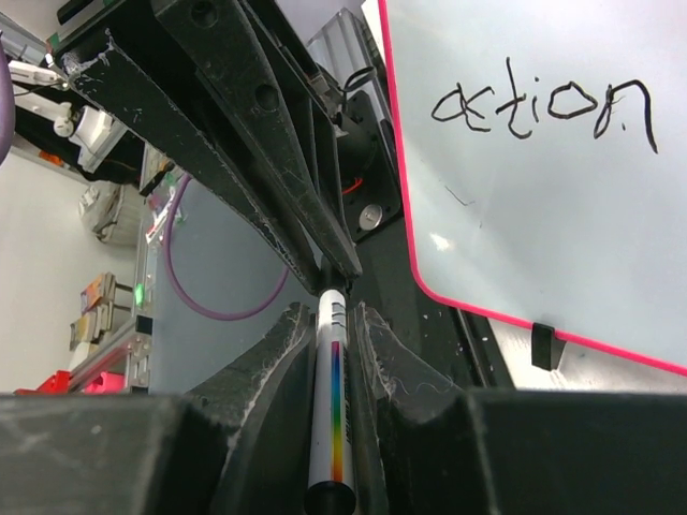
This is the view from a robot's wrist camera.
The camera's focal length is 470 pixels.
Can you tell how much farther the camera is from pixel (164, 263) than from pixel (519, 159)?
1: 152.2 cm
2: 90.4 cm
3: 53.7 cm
3
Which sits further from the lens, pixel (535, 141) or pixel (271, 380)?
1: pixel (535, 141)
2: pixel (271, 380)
1
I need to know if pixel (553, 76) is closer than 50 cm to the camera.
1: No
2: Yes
2
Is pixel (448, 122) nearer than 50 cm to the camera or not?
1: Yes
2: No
1
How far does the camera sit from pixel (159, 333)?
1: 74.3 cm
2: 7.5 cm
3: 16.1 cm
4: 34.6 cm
1
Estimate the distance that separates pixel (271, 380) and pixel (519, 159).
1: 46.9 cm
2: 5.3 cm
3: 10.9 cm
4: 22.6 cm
4
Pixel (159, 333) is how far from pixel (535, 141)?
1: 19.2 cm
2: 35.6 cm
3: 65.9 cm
3
